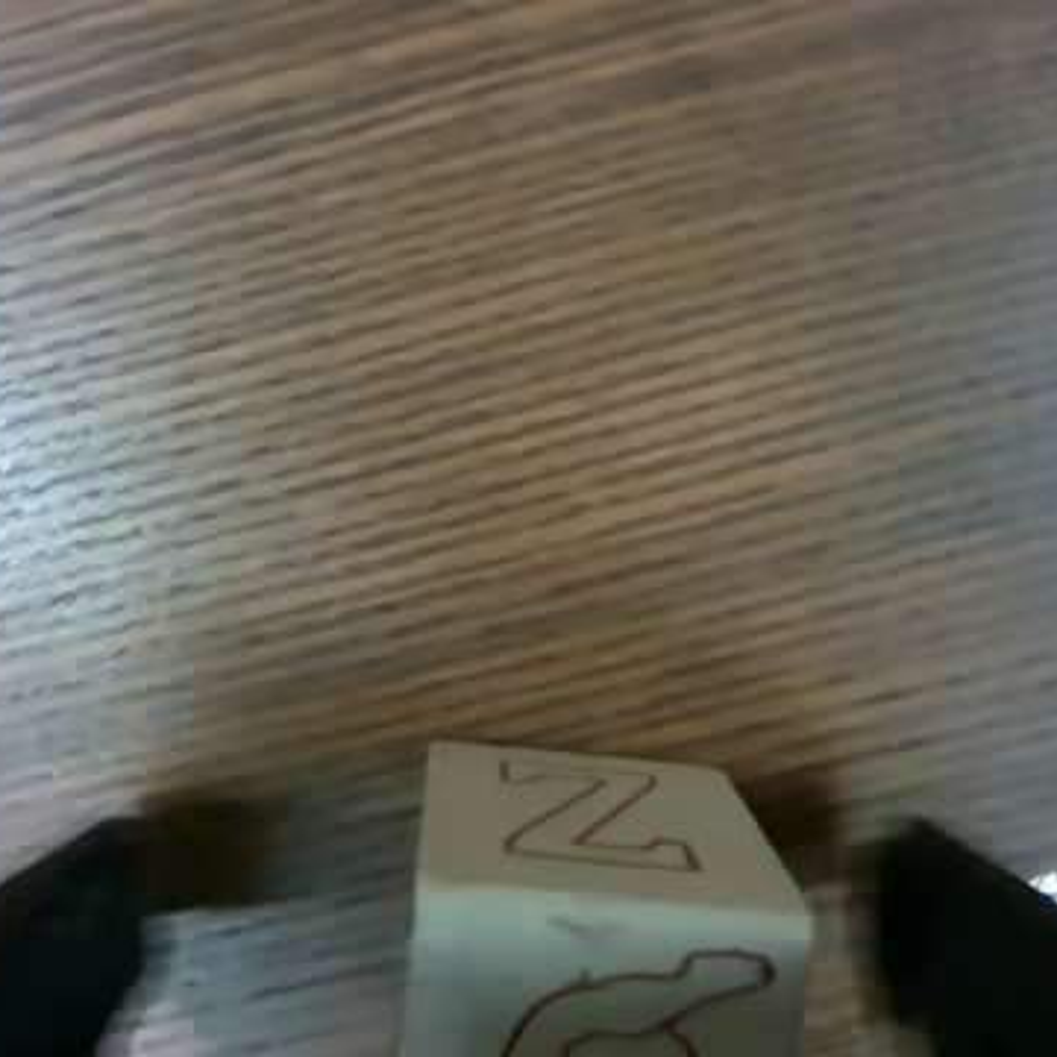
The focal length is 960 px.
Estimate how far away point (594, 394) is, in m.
0.094
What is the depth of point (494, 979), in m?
0.074
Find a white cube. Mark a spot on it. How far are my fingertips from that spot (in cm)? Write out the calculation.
Where the fingertips would meet: at (517, 868), depth: about 9.5 cm
White cube: at (612, 923), depth: about 7.3 cm
Forward = object depth - fingertip depth = 7.3 - 9.5 = -2.2 cm
Right of the fingertips: about 0.8 cm
Down from the fingertips: about -0.3 cm
Straight-line distance = sqrt(forward^2 + right^2 + down^2) = sqrt((-2.2)^2 + 0.8^2 + (-0.3)^2) = 2.4 cm
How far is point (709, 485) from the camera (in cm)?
9.5
